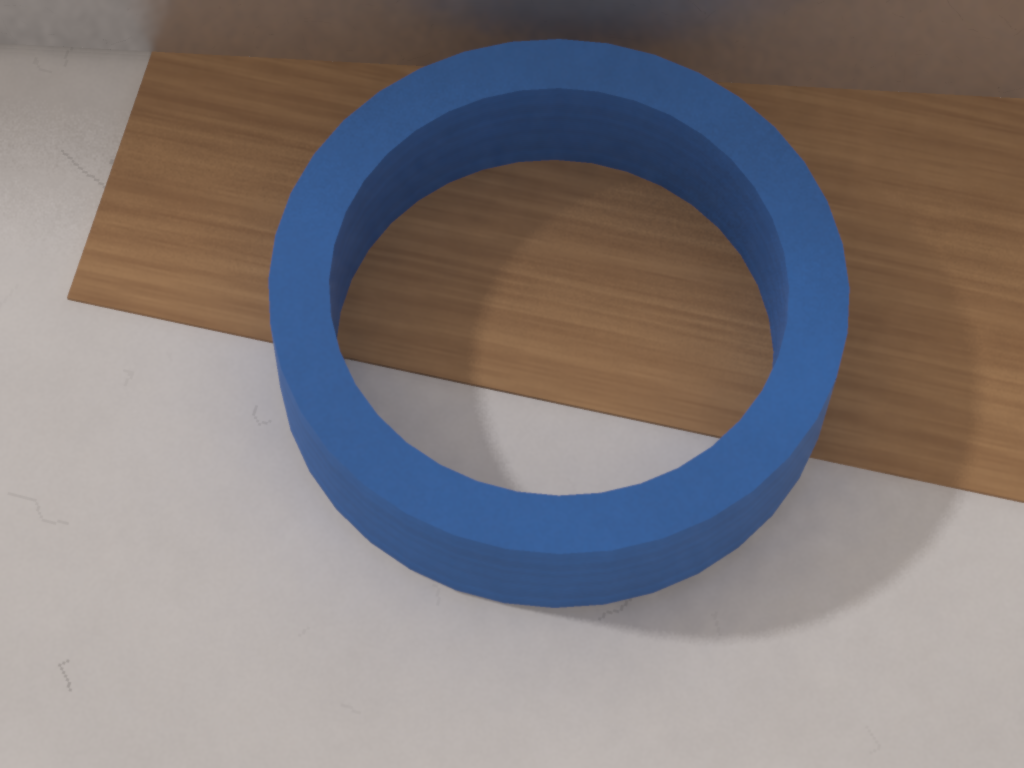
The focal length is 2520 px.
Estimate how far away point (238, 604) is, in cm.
41.7
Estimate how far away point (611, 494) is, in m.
0.399
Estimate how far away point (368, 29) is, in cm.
45.2
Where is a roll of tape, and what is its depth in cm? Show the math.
Position in the image: (573, 123)
Edges: (273, 339), (848, 307)
Apparent span = √((848 − 273)² + (339 − 307)²) = 576 px
True span ≈ 9.5 cm
Distance from the camera = focal length × true span ÷ apparent span = 2520 × 9.5 ÷ 576 = 41.6 cm
